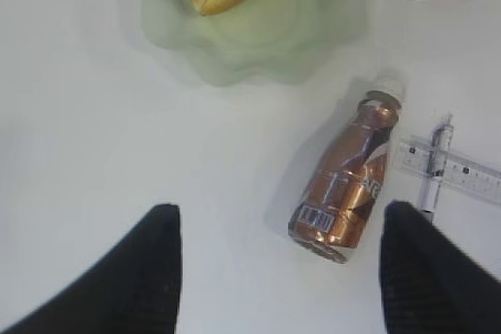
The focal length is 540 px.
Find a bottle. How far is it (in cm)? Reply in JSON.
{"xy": [330, 216], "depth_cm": 43.1}
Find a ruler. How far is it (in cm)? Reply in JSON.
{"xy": [481, 182], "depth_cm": 49.4}
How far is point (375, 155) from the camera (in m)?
0.456
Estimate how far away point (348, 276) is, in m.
0.472
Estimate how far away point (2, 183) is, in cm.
49.6
